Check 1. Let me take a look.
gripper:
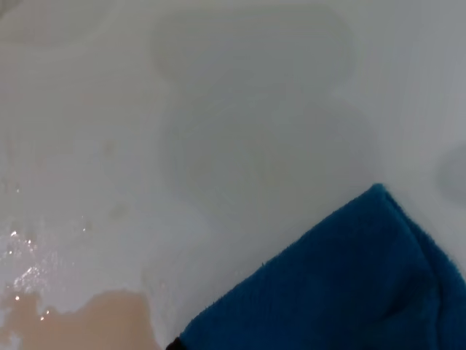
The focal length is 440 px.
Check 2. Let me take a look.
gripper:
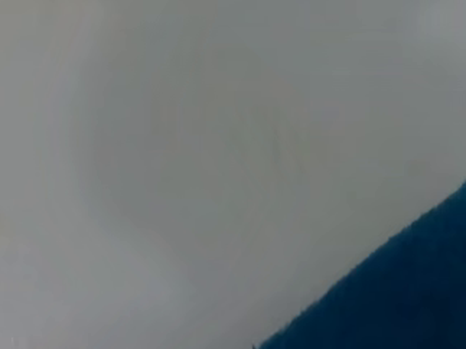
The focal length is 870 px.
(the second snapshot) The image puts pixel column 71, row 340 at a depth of 241 millimeters.
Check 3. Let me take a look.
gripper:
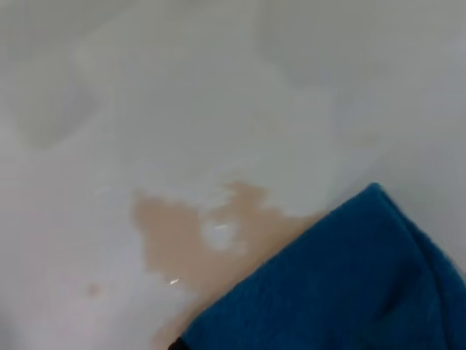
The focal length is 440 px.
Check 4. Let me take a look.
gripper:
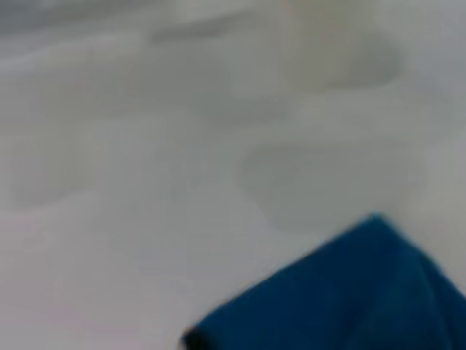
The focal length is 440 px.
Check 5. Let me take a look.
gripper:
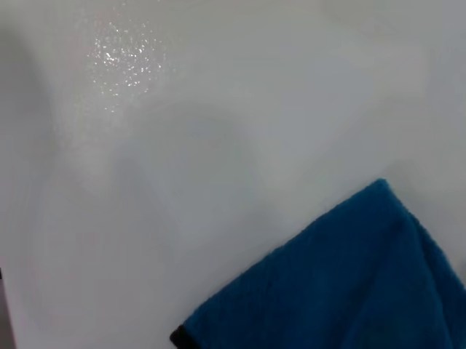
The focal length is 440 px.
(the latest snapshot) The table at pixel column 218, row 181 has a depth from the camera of 245 millimeters.
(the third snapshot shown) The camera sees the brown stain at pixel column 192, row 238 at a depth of 234 millimeters.
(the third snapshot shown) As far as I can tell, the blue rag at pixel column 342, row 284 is 225 millimeters from the camera.
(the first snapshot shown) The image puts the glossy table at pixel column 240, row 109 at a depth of 250 millimeters.
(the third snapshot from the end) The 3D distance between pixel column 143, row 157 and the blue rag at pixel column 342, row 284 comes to 125 millimeters.
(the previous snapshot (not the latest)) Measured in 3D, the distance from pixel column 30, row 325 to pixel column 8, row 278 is 28 millimeters.
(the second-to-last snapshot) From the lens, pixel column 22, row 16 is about 328 millimeters away.
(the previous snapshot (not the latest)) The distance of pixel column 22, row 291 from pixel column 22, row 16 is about 212 millimeters.
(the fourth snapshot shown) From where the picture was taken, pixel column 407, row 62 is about 306 millimeters away.
